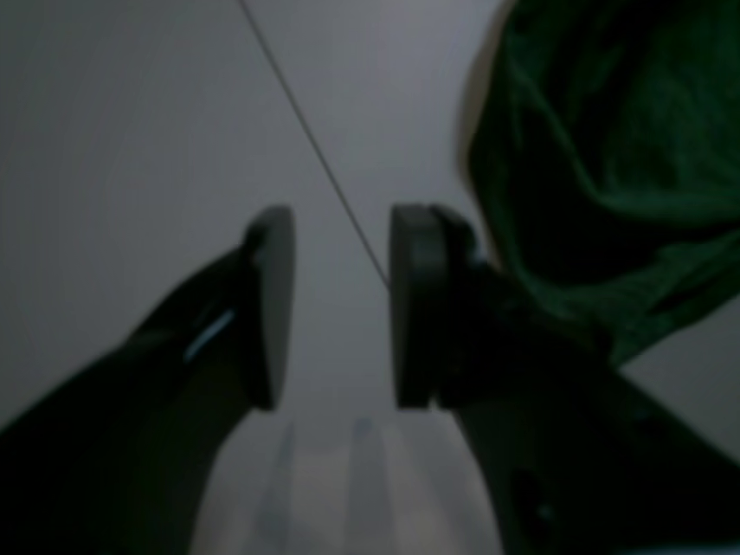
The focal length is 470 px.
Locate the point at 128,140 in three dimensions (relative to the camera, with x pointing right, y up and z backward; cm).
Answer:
(-10.0, 5.6, -19.2)

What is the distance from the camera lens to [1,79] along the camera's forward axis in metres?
0.194

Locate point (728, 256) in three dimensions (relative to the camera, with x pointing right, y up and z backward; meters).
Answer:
(0.132, 0.008, -0.175)

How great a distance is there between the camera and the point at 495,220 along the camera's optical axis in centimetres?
18.8

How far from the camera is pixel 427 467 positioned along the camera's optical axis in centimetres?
18.5

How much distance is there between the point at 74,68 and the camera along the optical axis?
194 mm

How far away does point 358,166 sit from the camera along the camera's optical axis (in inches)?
7.49

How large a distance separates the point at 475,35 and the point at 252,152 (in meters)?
0.102

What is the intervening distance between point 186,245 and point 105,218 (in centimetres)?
3.6

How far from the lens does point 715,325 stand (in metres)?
0.186

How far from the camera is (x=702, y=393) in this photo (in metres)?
0.184

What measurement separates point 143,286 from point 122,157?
2.13 inches

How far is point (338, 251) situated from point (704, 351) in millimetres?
148

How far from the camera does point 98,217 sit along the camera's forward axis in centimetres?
19.1

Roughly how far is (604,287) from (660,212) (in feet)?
0.105

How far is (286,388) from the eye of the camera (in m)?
0.187

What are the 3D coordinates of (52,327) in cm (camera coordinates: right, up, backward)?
(-13.1, -2.1, -18.9)

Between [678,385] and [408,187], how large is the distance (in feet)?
0.429
